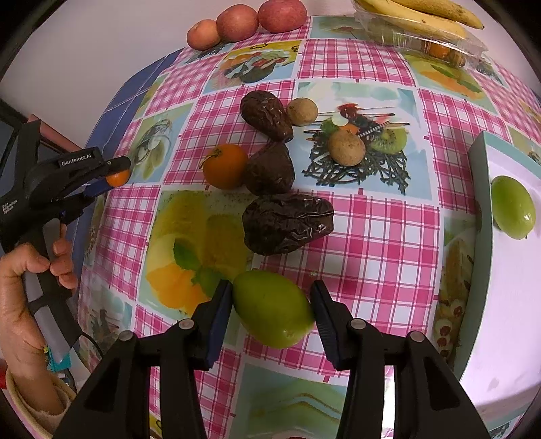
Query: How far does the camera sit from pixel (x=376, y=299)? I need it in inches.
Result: 4.5 in.
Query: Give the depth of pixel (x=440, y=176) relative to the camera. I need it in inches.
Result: 4.5 in.
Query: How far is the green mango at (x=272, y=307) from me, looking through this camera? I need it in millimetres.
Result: 97 mm.
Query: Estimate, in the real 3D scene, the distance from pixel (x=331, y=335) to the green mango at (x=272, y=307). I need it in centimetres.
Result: 3.3 cm.
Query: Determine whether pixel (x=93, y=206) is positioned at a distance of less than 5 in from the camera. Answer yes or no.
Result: No.
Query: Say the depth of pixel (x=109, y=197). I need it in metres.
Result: 0.228 m.
